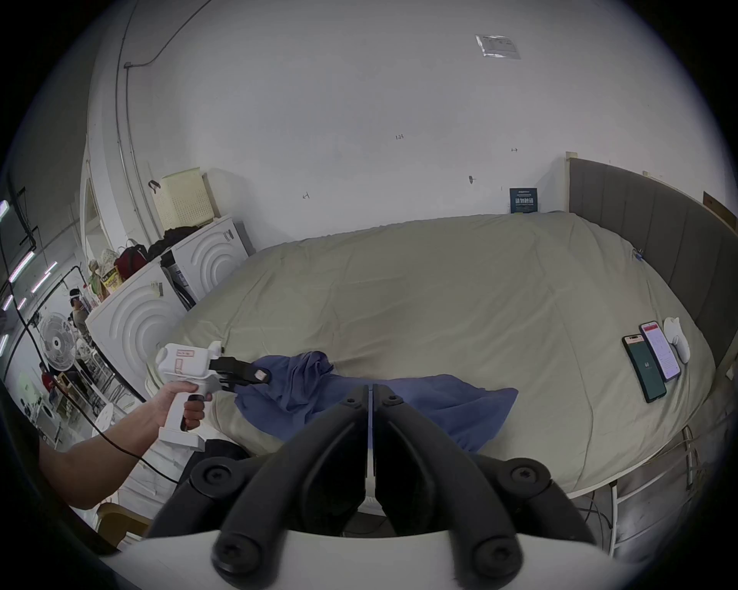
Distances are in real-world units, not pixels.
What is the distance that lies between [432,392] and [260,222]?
162.6cm

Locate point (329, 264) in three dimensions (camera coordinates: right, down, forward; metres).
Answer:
(-0.161, -0.127, 0.865)

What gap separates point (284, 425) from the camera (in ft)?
1.02

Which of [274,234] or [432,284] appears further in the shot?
[274,234]

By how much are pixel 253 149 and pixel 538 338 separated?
1734 mm

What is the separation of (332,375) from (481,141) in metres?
1.24

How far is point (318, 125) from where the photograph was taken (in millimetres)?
983

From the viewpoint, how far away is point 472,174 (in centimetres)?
96.9

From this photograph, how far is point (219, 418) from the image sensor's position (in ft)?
1.18

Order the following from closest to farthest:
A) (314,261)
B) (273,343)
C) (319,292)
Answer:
(273,343) < (319,292) < (314,261)

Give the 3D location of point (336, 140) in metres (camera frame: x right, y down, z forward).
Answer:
(-0.186, -0.876, 1.022)

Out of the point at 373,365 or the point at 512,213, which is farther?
the point at 512,213

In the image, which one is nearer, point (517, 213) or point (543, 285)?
point (543, 285)

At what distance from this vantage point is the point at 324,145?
1.05 metres

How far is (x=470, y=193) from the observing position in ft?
3.38

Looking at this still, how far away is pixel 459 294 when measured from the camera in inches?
20.14

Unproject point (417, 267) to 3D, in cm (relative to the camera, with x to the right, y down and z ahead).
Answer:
(15.3, -8.9, 67.5)

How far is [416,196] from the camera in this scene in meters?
1.12

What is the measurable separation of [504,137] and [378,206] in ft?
2.72

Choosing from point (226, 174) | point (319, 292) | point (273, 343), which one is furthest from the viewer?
point (226, 174)

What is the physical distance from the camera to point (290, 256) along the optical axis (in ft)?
3.56

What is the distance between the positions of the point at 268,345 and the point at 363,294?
29.9 centimetres

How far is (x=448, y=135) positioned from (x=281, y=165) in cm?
101.2
